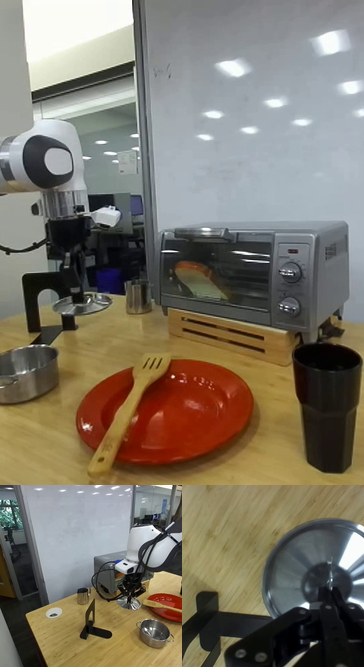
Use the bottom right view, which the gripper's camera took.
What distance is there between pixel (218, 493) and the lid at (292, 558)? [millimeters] 168 millimetres
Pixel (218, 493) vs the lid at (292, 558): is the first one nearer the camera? no
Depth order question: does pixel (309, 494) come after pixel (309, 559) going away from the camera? yes
